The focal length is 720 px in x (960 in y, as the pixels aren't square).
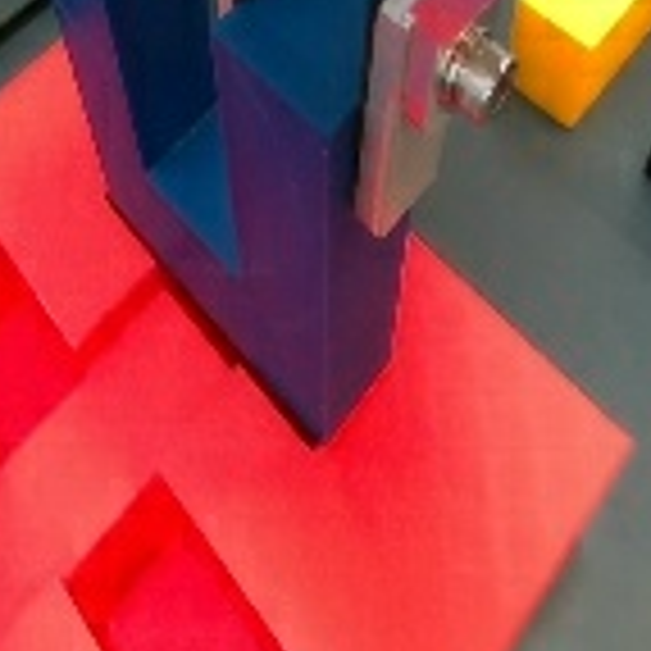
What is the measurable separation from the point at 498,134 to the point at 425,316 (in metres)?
0.125

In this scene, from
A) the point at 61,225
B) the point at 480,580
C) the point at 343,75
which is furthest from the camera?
the point at 61,225

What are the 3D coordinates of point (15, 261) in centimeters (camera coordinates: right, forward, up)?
(-10.5, 23.4, 1.6)

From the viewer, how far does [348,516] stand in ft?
0.651

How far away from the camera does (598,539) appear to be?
0.818ft

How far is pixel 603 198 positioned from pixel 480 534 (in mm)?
157

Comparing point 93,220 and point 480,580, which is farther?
point 93,220

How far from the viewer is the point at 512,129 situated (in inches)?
12.68

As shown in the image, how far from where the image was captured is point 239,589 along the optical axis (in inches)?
7.74

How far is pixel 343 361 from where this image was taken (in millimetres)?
184

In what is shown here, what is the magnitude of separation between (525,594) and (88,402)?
0.135m

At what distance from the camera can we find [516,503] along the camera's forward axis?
19.9 centimetres

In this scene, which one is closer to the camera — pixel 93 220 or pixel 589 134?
pixel 93 220

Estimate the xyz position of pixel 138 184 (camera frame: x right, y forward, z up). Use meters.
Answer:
(-0.057, 0.213, 0.032)

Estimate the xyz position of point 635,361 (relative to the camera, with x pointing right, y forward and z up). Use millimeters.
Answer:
(115, 275, -10)

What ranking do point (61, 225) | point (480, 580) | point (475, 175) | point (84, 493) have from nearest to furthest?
1. point (480, 580)
2. point (84, 493)
3. point (61, 225)
4. point (475, 175)

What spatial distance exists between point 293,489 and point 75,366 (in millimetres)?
83

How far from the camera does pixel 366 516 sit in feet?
0.650

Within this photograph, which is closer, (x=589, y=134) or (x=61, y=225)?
(x=61, y=225)

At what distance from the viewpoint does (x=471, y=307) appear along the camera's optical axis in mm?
224

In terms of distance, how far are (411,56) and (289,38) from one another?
0.099ft

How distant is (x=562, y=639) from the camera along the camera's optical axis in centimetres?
23.7
